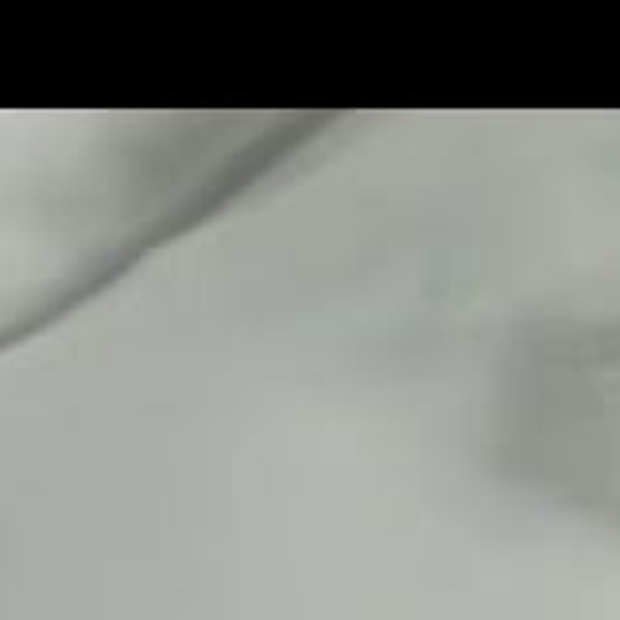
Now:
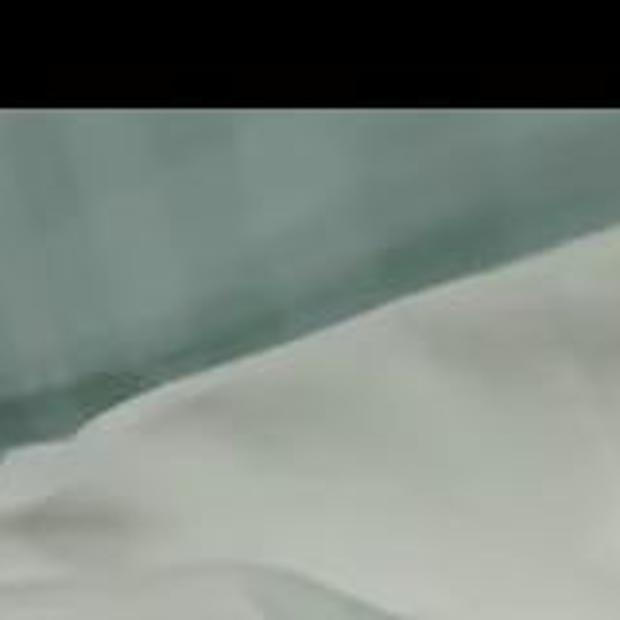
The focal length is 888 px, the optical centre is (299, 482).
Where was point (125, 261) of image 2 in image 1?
out of view
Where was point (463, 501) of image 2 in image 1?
out of view
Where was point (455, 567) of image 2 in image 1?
out of view
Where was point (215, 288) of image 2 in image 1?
out of view
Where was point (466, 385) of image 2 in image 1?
out of view
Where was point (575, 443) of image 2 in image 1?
out of view
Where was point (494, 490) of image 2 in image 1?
out of view
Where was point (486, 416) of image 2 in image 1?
out of view
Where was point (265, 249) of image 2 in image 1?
out of view
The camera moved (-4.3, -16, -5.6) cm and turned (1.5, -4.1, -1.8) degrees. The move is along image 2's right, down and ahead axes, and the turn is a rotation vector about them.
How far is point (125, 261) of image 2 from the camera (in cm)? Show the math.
Match in image 1: out of view, so can't triangulate
Depth ≈ 30.5 cm
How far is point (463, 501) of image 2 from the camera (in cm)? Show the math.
Match in image 1: out of view, so can't triangulate
Depth ≈ 23.8 cm
